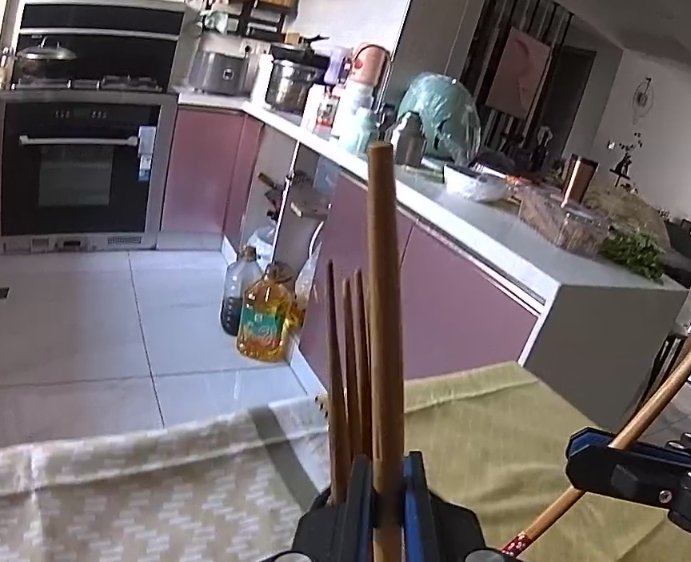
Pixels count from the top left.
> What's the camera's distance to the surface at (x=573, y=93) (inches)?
151.5
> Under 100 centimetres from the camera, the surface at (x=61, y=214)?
no
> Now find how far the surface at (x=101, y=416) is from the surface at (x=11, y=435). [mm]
294
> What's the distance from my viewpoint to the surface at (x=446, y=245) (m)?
1.007
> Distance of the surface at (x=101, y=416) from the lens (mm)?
1302
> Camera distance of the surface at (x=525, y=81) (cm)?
350.2
